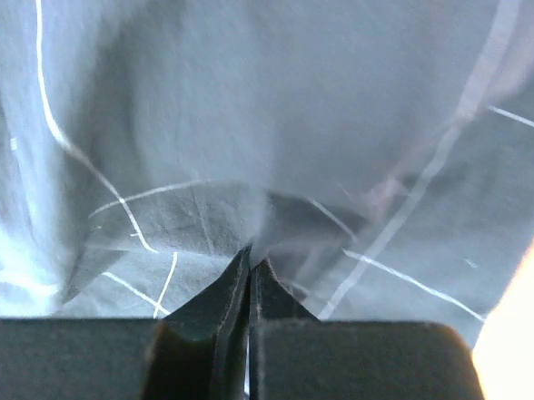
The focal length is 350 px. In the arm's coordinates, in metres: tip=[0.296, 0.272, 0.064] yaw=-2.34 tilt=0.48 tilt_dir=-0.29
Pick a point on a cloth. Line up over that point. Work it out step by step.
Cloth: pixel (370, 141)
Going straight down, the gripper lands at: (263, 239)
Gap right in the picture ~ 0.043 m
Gap up in the picture ~ 0.046 m
Picture right, in the arm's axes = (cos(yaw), sin(yaw)) = (cos(-2.34), sin(-2.34)) = (-0.696, -0.718)
Picture up, in the arm's axes = (-sin(yaw), cos(yaw)) = (0.718, -0.696)
Move = gap right * picture right + gap up * picture up = 0.043 * (-0.696, -0.718) + 0.046 * (0.718, -0.696) = (0.003, -0.063) m
Target = tip + move = (0.296, 0.272) + (0.003, -0.063) = (0.299, 0.209) m
Length of the move = sqrt(0.003**2 + (-0.063)**2) = 0.063 m
Lined up already (within 0.02 m)? 0.063 >= 0.02, so no
